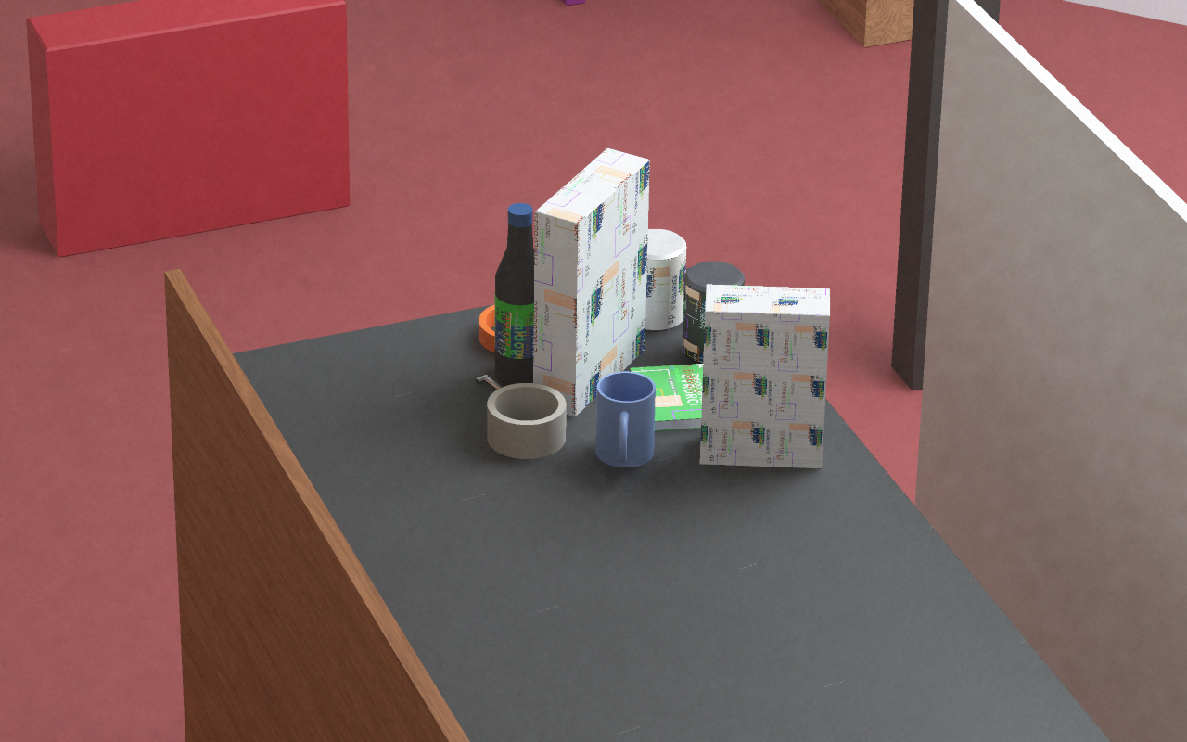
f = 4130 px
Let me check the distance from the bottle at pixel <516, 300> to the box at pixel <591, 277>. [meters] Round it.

0.1 m

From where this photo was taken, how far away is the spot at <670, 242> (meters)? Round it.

5.1 m

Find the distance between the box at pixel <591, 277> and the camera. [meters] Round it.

4.9 m

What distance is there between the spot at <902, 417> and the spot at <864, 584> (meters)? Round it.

1.8 m

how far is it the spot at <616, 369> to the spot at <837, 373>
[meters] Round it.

1.5 m

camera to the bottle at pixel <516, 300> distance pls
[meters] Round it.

5.0 m

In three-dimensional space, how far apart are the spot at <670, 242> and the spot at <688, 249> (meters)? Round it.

1.8 m

